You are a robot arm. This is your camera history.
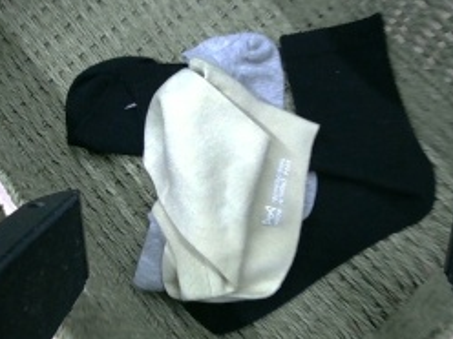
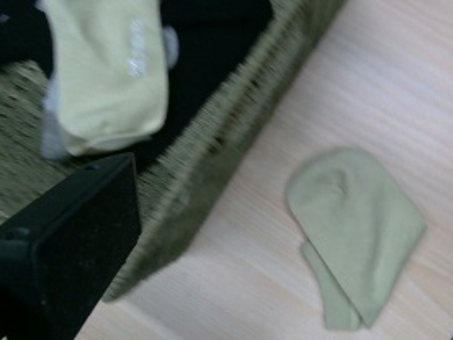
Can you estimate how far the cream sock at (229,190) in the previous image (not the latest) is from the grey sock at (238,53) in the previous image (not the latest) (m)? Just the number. 0.100
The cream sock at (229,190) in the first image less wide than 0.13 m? Yep
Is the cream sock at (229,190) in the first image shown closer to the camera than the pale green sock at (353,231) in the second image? Yep
